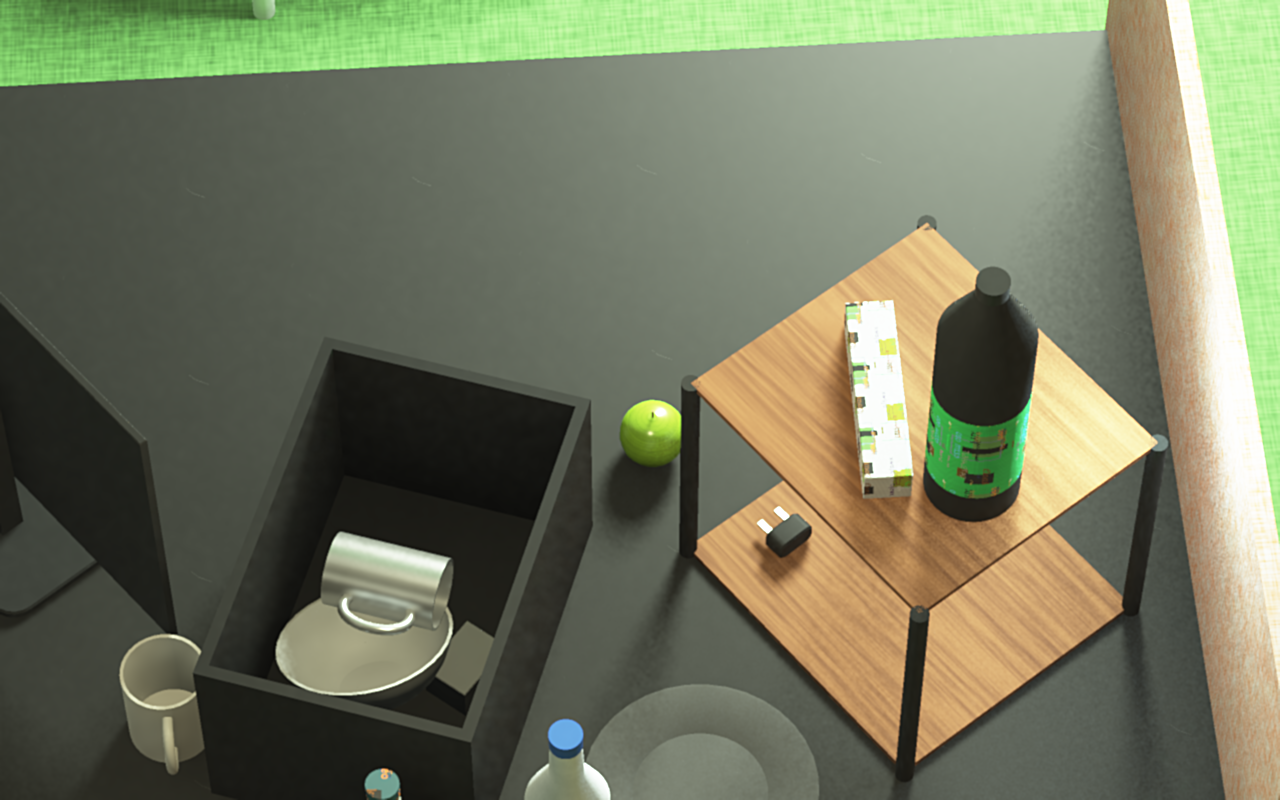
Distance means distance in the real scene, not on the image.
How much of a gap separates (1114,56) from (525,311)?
0.68 metres

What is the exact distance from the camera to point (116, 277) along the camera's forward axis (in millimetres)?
4661

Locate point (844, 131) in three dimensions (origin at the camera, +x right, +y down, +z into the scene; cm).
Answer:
(21.0, -27.5, 476.4)

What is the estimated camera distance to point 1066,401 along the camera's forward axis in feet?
13.88

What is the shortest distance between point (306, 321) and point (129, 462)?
0.55 meters

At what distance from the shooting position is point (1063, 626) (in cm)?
442.5

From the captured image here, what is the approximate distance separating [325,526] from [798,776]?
20.96 inches

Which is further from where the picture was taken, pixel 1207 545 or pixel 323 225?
pixel 323 225

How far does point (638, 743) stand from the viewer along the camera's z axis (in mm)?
4351

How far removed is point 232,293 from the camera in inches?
183.07

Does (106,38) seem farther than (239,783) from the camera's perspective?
Yes

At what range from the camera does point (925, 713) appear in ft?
14.34

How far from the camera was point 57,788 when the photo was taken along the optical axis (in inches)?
170.65

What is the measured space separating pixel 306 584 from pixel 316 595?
1.6cm

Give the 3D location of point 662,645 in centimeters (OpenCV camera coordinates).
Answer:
(2.1, 23.4, 442.1)

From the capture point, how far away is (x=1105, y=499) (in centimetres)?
451.3

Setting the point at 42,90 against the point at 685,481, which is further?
the point at 42,90

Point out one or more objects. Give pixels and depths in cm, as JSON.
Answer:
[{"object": "bowl", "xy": [360, 657], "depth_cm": 438.8}, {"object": "charger", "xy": [786, 533], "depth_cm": 445.6}]
